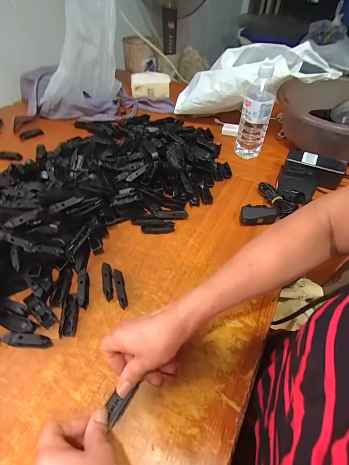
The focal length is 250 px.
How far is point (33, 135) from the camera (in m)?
0.704
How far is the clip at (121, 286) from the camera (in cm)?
40.9
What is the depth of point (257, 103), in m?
0.581
